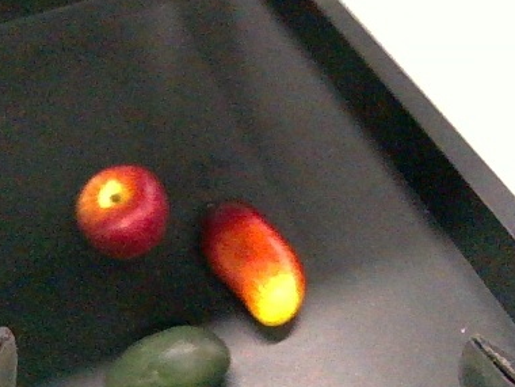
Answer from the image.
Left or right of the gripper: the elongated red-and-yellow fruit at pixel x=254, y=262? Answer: right
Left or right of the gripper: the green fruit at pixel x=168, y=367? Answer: left
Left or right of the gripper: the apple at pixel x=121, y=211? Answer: left
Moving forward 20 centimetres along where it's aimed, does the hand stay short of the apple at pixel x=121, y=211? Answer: Yes
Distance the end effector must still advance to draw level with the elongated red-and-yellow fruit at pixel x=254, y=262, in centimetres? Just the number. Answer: 28.7
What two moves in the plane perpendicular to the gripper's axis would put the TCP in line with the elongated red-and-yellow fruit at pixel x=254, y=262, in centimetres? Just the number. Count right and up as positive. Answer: (4.0, -17.0)
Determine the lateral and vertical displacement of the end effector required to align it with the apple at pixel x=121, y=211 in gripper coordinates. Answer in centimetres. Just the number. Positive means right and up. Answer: (-6.8, -14.1)
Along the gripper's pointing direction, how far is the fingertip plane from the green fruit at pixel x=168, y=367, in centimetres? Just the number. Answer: 20.5
